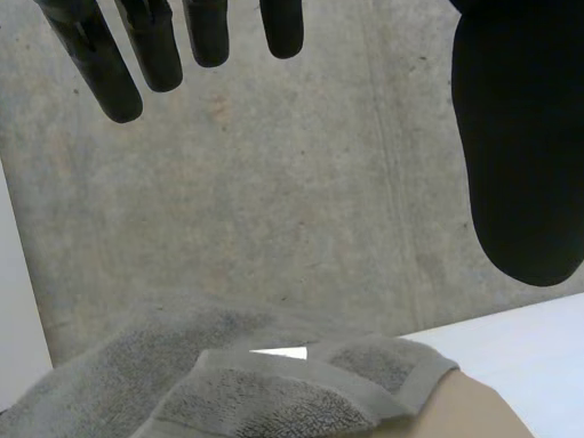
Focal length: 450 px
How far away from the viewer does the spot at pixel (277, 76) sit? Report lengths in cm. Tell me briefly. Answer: Relative to the camera, the spot at pixel (277, 76) sits at a depth of 66.8 centimetres.
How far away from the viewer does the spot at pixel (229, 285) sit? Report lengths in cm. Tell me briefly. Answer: Relative to the camera, the spot at pixel (229, 285) sits at a depth of 69.1 centimetres.
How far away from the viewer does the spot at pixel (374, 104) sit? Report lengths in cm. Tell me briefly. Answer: Relative to the camera, the spot at pixel (374, 104) sits at a depth of 68.6 centimetres.
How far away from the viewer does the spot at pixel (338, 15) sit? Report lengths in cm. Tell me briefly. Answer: Relative to the camera, the spot at pixel (338, 15) sits at a depth of 66.7 centimetres.
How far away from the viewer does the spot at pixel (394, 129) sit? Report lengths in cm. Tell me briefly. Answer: Relative to the camera, the spot at pixel (394, 129) sits at a depth of 69.3 centimetres.
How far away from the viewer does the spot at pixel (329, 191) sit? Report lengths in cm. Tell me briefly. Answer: Relative to the camera, the spot at pixel (329, 191) sits at a depth of 69.2 centimetres.
